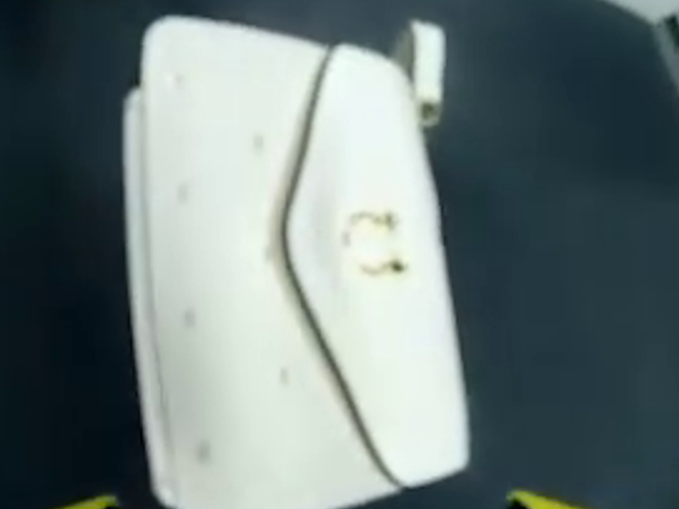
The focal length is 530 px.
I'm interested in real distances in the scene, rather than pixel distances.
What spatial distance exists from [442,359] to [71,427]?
0.162m

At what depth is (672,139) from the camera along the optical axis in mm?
470

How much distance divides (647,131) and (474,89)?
227mm

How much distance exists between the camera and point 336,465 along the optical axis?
0.186 meters

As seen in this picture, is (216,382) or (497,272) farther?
(497,272)

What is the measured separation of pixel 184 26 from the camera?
0.200 metres

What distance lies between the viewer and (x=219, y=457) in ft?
0.551

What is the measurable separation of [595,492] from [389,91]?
0.952 ft

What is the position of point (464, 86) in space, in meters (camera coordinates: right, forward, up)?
(0.085, 0.344, 0.115)

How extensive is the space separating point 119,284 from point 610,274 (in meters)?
0.332

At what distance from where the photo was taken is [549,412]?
0.307 m

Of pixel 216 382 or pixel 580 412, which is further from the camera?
pixel 580 412

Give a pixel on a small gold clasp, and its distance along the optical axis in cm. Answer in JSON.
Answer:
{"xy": [367, 244], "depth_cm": 21.0}

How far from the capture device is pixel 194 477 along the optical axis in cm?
16.2

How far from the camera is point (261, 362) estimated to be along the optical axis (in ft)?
0.601

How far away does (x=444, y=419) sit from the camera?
0.693ft

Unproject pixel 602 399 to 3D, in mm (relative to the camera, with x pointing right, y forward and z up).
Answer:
(186, 331, -97)

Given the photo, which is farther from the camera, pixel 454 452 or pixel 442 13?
pixel 442 13
